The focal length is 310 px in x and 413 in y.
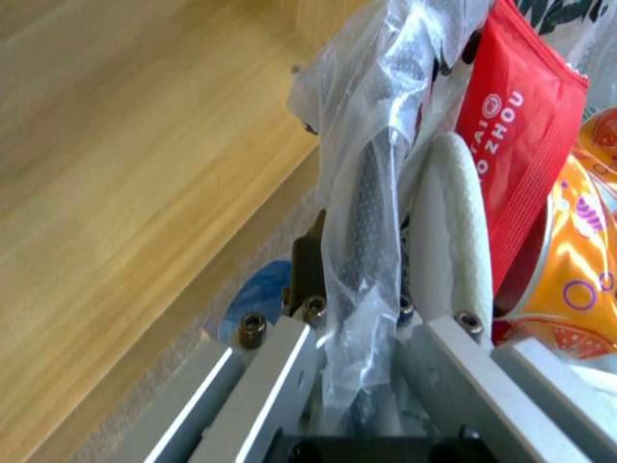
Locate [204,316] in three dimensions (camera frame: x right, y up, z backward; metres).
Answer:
(-0.105, -0.063, -0.323)

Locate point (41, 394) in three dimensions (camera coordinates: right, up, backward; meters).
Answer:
(-0.213, -0.097, -0.249)

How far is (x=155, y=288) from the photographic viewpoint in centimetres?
28.6

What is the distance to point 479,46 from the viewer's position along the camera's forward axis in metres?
0.13

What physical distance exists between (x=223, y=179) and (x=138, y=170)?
83 millimetres

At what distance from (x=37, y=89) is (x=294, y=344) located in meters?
0.38

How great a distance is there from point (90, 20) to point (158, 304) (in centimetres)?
25.8

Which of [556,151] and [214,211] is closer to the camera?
[556,151]

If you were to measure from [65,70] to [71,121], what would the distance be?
49 millimetres

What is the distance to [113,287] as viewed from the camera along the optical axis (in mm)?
279

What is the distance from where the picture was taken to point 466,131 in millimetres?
136

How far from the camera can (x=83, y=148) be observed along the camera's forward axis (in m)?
0.31

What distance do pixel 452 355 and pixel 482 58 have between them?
102mm

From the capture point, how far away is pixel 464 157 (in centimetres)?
12.6

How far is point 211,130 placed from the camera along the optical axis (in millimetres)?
335

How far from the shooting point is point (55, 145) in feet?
1.00

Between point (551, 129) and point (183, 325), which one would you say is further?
point (183, 325)

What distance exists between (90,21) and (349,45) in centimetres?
35.4

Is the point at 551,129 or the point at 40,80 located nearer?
the point at 551,129

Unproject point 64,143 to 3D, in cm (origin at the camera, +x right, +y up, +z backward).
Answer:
(-23.9, 6.7, -30.6)

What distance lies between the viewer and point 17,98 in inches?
12.23
